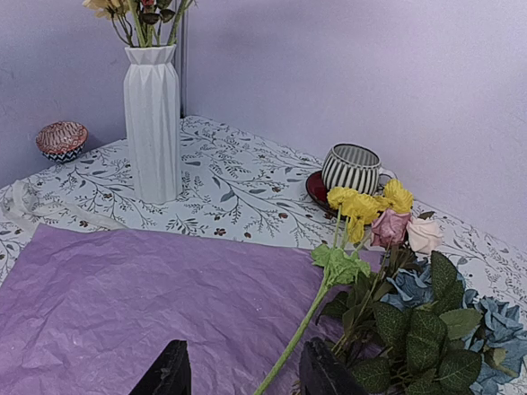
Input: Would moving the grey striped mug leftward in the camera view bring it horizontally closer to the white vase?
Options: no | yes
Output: yes
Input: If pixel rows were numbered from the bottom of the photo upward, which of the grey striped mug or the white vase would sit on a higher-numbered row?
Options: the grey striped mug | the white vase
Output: the white vase
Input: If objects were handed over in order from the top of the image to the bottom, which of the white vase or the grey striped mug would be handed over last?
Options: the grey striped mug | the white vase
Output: the grey striped mug
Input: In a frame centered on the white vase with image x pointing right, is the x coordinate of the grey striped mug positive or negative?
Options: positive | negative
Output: positive
